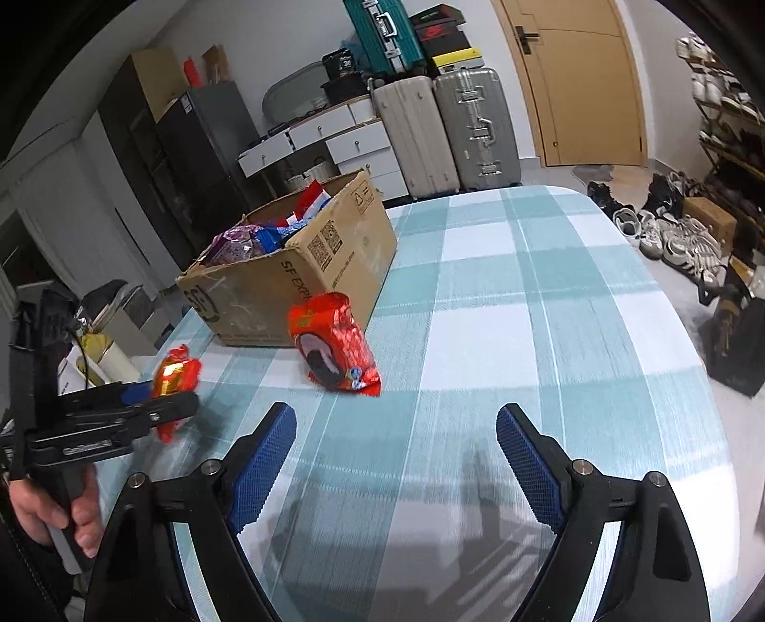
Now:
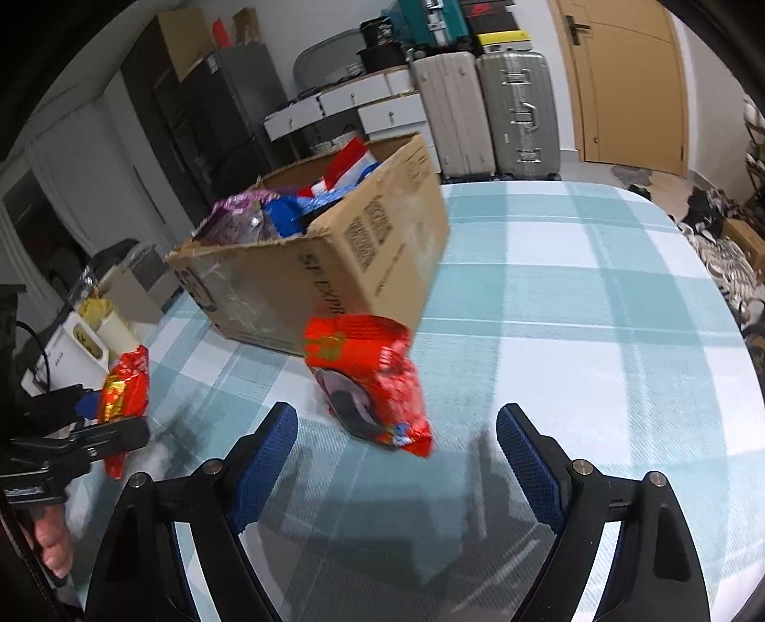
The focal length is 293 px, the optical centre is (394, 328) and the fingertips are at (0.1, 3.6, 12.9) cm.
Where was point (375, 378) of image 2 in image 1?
[332, 331]
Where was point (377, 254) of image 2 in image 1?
[332, 259]
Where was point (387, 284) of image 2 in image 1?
[341, 279]
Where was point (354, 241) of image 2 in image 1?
[315, 251]
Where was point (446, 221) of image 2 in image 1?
[394, 235]
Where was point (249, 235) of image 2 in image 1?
[243, 257]
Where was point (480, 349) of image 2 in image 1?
[417, 322]
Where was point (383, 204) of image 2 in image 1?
[335, 226]
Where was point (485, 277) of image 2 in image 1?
[424, 273]
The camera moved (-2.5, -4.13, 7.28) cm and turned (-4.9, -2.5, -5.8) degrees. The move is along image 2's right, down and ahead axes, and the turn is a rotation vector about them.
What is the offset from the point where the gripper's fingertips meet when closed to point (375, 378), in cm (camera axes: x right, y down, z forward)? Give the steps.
Match in image 1: (332, 331)
Lens distortion: small
Corrected for the turn = (332, 331) rotated by (4.9, 2.5, 5.8) degrees = (346, 300)
Shift in y = 300 - 378 = -78 px
Pixels from centre = 300 - 328 = -28 px
Depth = (focal length * move down - pixels from centre * move ahead) / shift = (293 * (-4.13) - (-28) * 7.28) / (-78) = (-1210.09 - (-203.84)) / (-78) = -1006.25 / (-78) = 12.9 cm
Right of the camera = (x - centre x) * depth / focal length = (375 - 394) * 12.9 / 293 = -0.8 cm
Down from the camera = (y - centre y) * depth / focal length = (378 - 328) * 12.9 / 293 = 2.2 cm
From the fingertips = (right, down, depth) - fingertips = (-0.8, 2.2, 12.9) - (0.1, 3.6, 12.9) = (-0.9, -1.4, 0.0) cm
If I closed now, would that point be between the fingertips? maybe
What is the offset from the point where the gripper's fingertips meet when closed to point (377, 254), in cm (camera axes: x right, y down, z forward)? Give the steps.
Match in image 1: (332, 259)
Lens distortion: small
Corrected for the turn = (332, 259) rotated by (4.9, 2.5, 5.8) degrees = (353, 227)
Shift in y = 227 - 254 = -27 px
Pixels from centre = 227 - 328 = -101 px
Depth = (focal length * move down - pixels from centre * move ahead) / shift = (293 * (-4.13) - (-101) * 7.28) / (-27) = (-1210.09 - (-735.28)) / (-27) = -474.81 / (-27) = 17.6 cm
Right of the camera: about -1.1 cm
Down from the camera: about -4.6 cm
From the fingertips = (right, down, depth) - fingertips = (-1.1, -4.6, 17.6) - (0.1, 3.6, 12.9) = (-1.2, -8.2, 4.7) cm
If I closed now, would that point be between the fingertips? no
